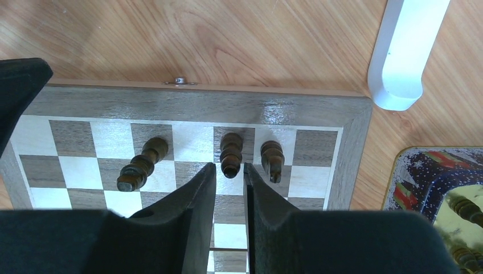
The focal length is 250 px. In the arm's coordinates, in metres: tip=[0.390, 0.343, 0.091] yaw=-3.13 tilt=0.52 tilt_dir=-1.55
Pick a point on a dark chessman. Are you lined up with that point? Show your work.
Dark chessman: at (231, 153)
Where the gripper would land: (229, 165)
Offset right in the image ~ 0.001 m
Offset up in the image ~ 0.003 m
Image right, in the arm's axes = (cos(yaw), sin(yaw)) = (cos(-3.13), sin(-3.13)) = (-1.000, -0.012)
Image up, in the arm's axes = (-sin(yaw), cos(yaw)) = (0.012, -1.000)
Move = offset right * image right + offset up * image up = 0.001 * (-1.000, -0.012) + 0.003 * (0.012, -1.000) = (-0.001, -0.003) m
Target = tip + move = (0.390, 0.343) + (-0.001, -0.003) = (0.389, 0.340) m
Length of the move = sqrt((-0.001)**2 + (-0.003)**2) = 0.003 m
Lined up (within 0.02 m)? 0.003 < 0.02, so yes
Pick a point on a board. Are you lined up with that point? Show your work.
Board: at (193, 105)
Where the gripper would land: (229, 165)
Offset right in the image ~ -0.027 m
Offset up in the image ~ 0.029 m
Image right, in the arm's axes = (cos(yaw), sin(yaw)) = (cos(-3.13), sin(-3.13)) = (-1.000, -0.012)
Image up, in the arm's axes = (-sin(yaw), cos(yaw)) = (0.012, -1.000)
Move = offset right * image right + offset up * image up = -0.027 * (-1.000, -0.012) + 0.029 * (0.012, -1.000) = (0.027, -0.029) m
Target = tip + move = (0.390, 0.343) + (0.027, -0.029) = (0.417, 0.314) m
Length of the move = sqrt(0.027**2 + (-0.029)**2) = 0.040 m
Lined up (within 0.02 m)? 0.040 >= 0.02, so no
